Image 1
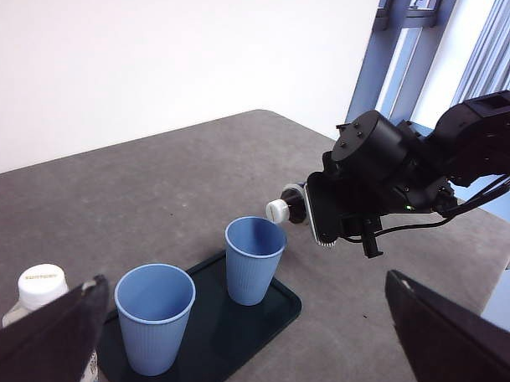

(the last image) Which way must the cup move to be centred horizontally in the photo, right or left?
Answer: Right
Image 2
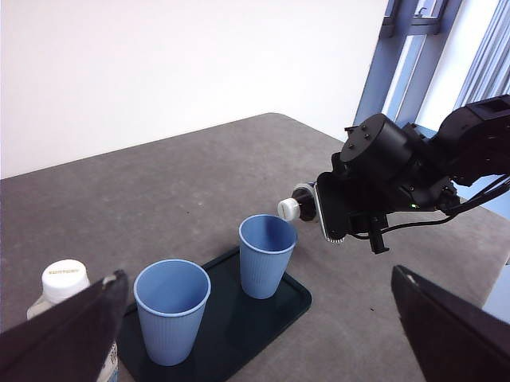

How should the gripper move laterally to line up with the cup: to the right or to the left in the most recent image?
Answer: Left
